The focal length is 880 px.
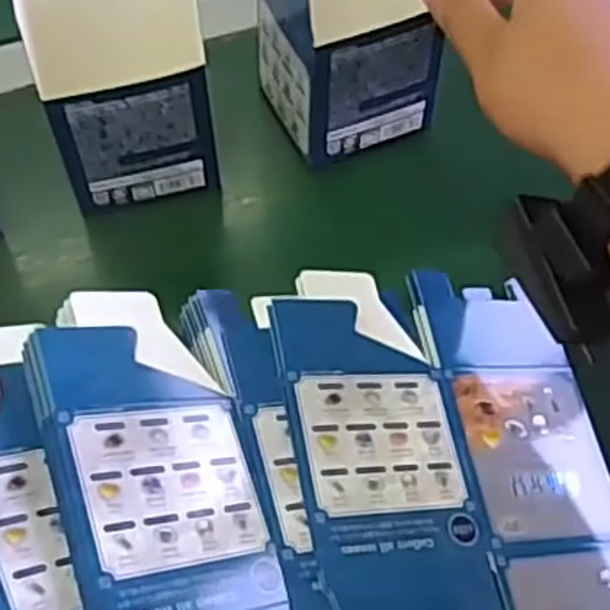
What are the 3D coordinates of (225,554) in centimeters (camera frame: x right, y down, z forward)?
(-3.1, 9.7, 33.6)

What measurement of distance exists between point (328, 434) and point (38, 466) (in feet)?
0.395

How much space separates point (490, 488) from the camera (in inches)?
15.36

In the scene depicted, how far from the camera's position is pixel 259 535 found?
347mm

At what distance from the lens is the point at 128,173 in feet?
1.577

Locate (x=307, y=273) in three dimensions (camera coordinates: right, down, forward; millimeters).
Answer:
(1, -15, 425)

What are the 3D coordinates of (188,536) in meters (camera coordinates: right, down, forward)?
(-0.045, 0.088, 0.331)

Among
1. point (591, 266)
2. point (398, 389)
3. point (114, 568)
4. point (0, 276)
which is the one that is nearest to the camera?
point (114, 568)

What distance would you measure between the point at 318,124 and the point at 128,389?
213 mm

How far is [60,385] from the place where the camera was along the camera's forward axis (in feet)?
1.112

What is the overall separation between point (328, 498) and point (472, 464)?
7.4 cm

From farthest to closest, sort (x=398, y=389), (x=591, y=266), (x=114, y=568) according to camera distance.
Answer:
1. (x=398, y=389)
2. (x=591, y=266)
3. (x=114, y=568)

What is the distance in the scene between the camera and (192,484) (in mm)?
346

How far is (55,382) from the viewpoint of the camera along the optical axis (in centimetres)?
33.9

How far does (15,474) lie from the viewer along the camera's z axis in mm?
328

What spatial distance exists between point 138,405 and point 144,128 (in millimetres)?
170

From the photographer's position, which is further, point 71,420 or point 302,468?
point 302,468

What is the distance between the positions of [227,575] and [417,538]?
8.4cm

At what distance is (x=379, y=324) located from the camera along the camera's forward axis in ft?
1.377

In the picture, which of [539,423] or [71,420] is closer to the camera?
[71,420]

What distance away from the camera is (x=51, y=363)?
34.3 cm

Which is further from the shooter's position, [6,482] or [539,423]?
[539,423]
